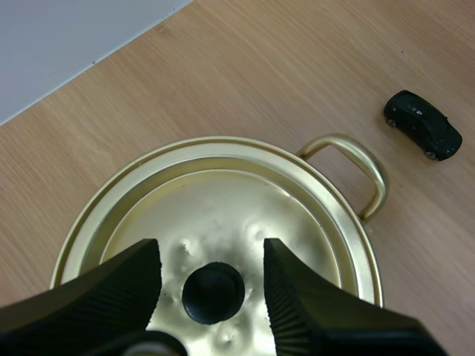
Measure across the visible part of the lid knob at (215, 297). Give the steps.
Actual size: about 2.6 cm
Endpoints: (200, 267), (226, 319)
Size in the image = sqrt((226 - 200)^2 + (319 - 267)^2) = 58 px
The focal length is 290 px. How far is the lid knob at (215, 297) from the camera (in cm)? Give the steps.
Depth = focal length * actual size / size in the image = 290 * 2.6 / 58 = 13.0 cm
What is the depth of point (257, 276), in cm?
15.3
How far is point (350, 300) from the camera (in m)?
0.067
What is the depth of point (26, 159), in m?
0.249
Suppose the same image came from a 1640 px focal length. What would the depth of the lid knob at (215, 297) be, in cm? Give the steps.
Depth = focal length * actual size / size in the image = 1640 * 2.6 / 58 = 73.5 cm
